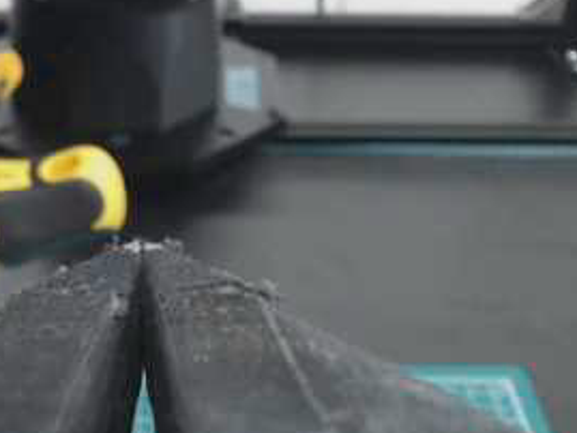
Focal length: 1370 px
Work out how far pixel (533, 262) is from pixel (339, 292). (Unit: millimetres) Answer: 105 mm
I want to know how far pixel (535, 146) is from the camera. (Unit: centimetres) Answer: 80.9 cm
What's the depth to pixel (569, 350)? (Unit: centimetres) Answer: 64.4 cm
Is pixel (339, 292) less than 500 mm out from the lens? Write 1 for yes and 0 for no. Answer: 0
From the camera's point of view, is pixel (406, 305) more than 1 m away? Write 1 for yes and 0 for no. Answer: 0
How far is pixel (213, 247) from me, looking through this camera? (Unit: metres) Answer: 0.695 m
